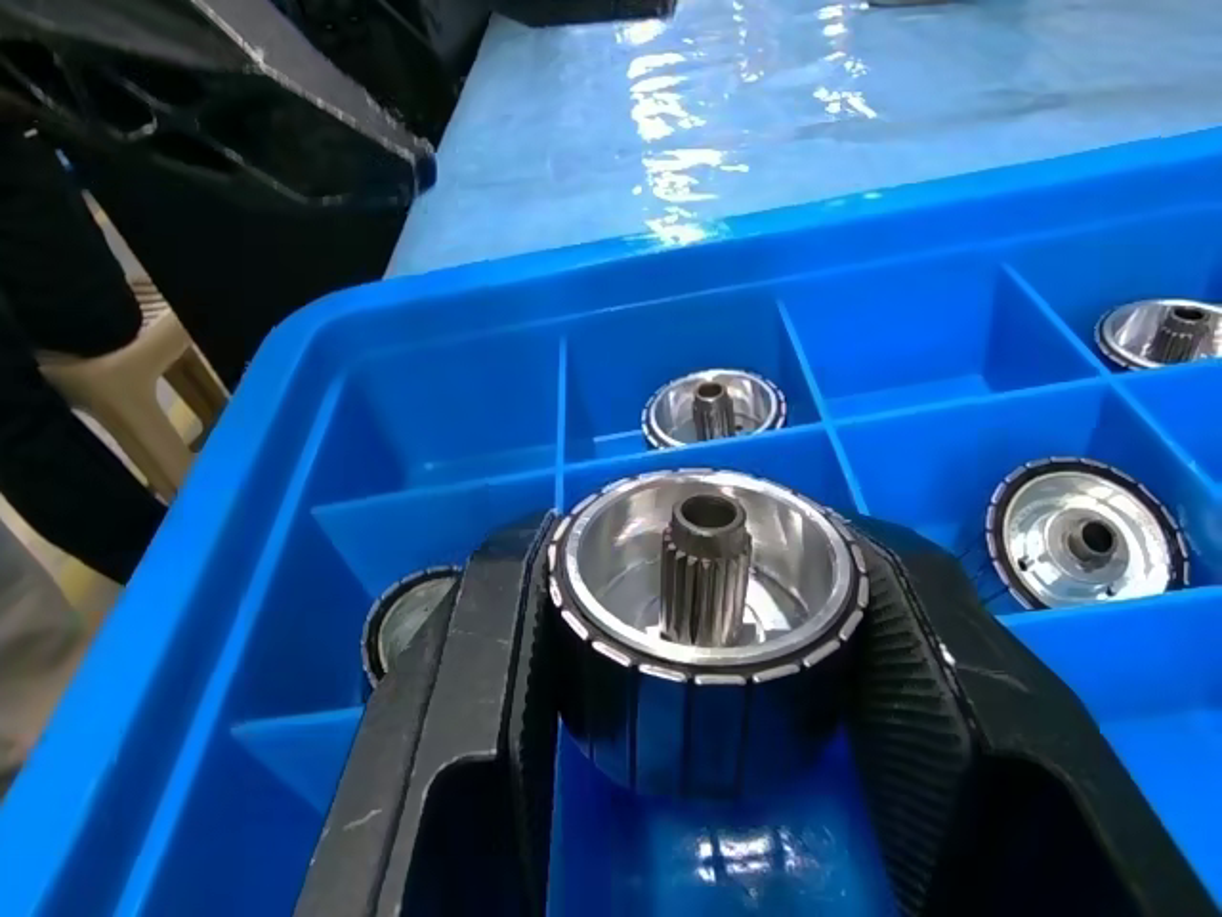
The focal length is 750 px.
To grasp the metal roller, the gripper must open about 2.9 cm.
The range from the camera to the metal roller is 7.6 cm.
